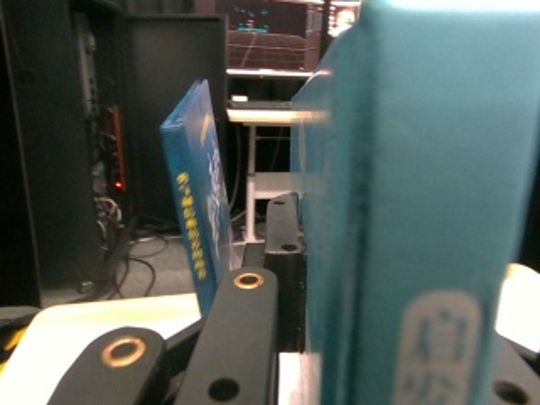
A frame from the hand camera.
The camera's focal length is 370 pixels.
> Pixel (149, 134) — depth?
1.9 m.
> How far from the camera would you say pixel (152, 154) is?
1.9 m.
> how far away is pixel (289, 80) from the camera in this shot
1.8 m.
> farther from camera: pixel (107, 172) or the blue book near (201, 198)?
Pixel (107, 172).
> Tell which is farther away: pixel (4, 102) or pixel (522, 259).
Pixel (522, 259).
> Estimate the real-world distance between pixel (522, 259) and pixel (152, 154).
1.7 m.
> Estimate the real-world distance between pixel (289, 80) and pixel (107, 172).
1.0 m.
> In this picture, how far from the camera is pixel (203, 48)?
1.5 m.
